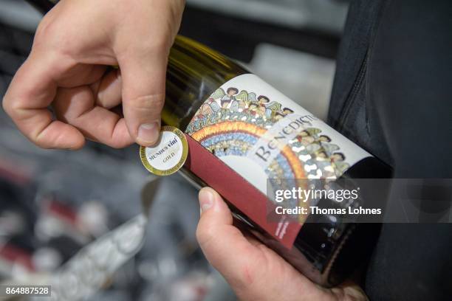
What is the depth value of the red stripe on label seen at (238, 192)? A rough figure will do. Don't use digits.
Thirty-three centimetres.
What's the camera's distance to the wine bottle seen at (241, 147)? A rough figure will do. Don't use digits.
Thirty-two centimetres.
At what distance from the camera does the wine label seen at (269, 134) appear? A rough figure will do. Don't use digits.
Thirty-two centimetres.
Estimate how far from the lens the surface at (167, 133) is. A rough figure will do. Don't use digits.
Thirty-five centimetres.
